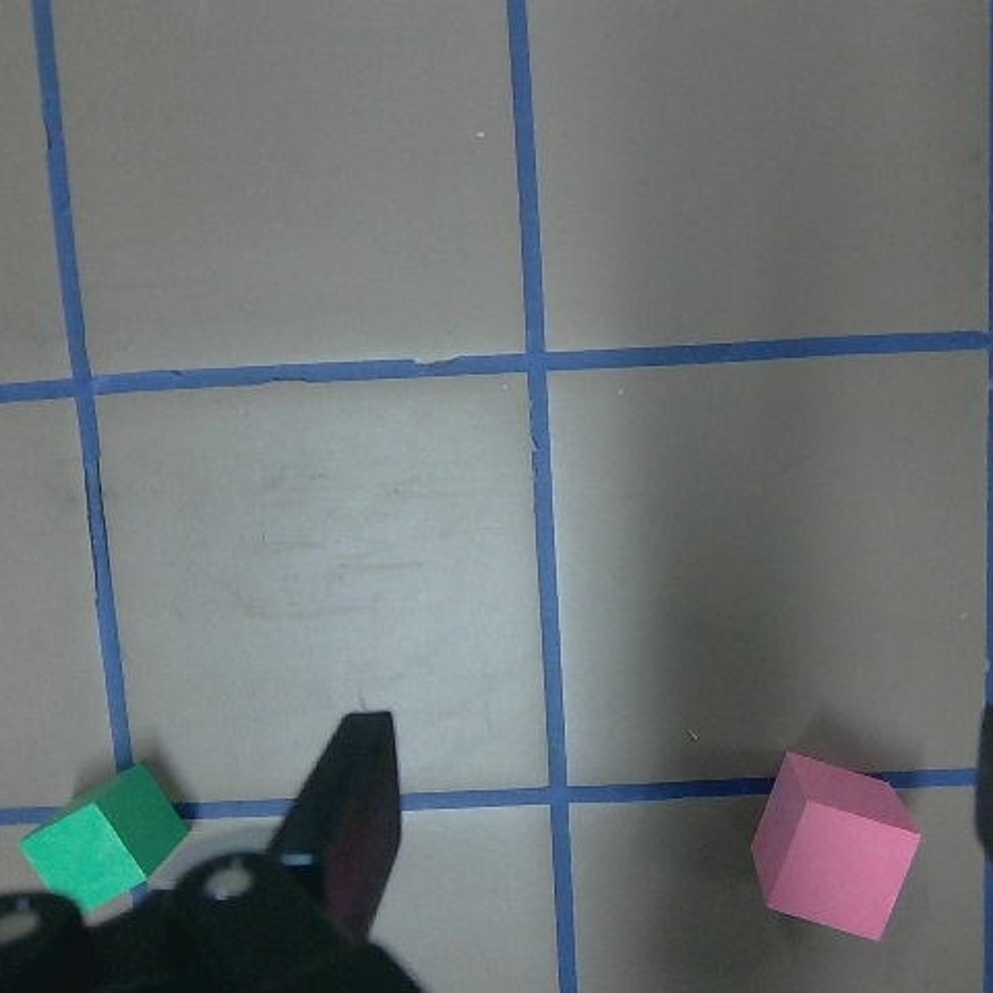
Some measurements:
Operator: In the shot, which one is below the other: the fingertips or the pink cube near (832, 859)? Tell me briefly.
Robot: The pink cube near (832, 859) appears below the fingertips in the shot.
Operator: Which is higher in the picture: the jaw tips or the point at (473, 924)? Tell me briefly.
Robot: The jaw tips are higher in the picture.
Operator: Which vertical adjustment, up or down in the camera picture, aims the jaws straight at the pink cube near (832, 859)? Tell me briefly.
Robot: The gripper should go down.
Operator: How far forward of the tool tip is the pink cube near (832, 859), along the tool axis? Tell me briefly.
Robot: That'd be 10.9 in.
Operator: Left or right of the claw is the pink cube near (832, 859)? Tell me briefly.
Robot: right
